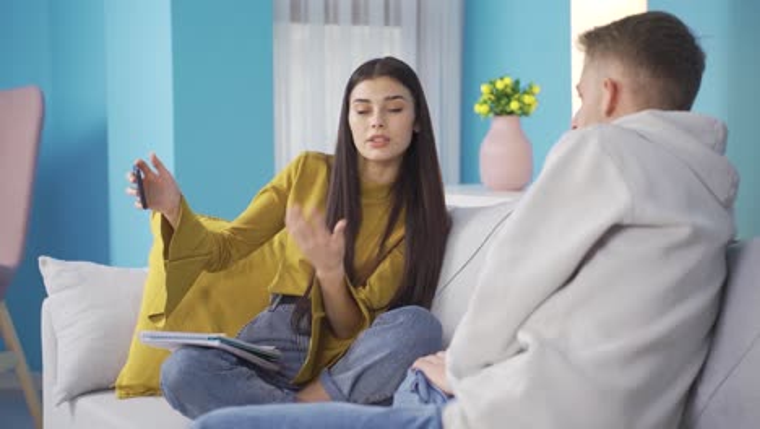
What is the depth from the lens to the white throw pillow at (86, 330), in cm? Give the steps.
Opposite edges: (62, 260), (62, 402)
True size parallel to the image plane: about 35.9 cm
Apparent size = 402 - 260 = 142 px
Focal length: about 1140 px
Distance = focal length * true size / apparent size = 1140 * 35.9 / 142 = 288.2 cm
